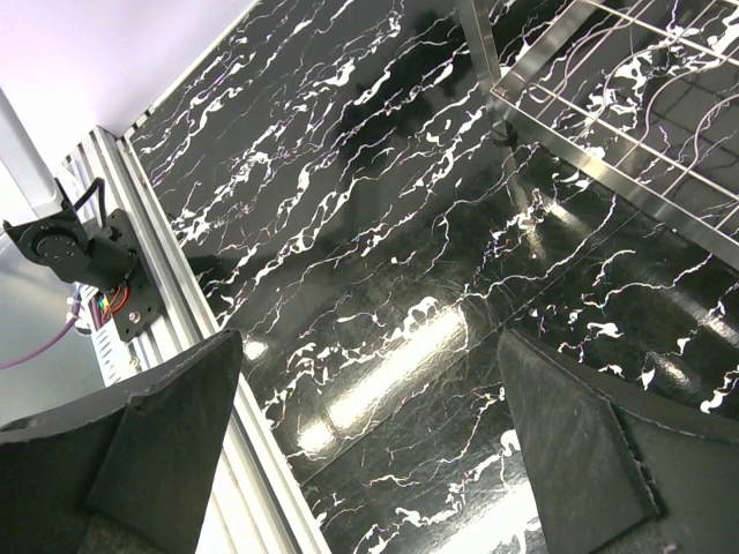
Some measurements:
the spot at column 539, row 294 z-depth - 36.7 centimeters
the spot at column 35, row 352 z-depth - 62.2 centimeters
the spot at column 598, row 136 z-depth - 38.5 centimeters
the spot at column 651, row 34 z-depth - 39.2 centimeters
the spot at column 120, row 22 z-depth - 65.9 centimeters
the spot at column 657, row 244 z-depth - 34.1 centimeters
